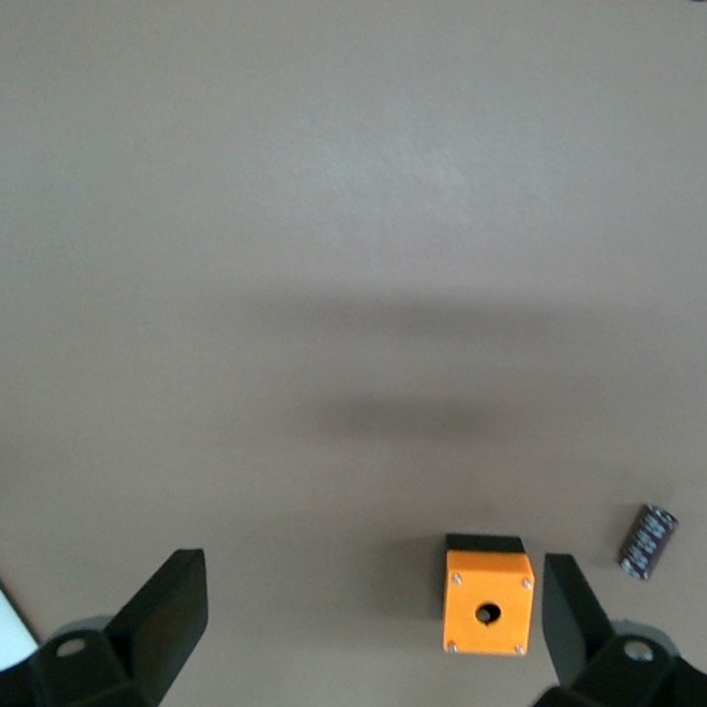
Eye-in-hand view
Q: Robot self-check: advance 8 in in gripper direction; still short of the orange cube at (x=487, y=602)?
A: Yes
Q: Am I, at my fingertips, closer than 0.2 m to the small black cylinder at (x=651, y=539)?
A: No
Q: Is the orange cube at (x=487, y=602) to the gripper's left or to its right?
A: Right, as far as I can tell.
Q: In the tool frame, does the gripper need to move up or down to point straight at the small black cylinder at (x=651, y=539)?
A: Move down.
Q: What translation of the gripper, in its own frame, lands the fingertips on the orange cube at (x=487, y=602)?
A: Go 2.9 in to the right, 7.2 in down and 11.8 in forward.
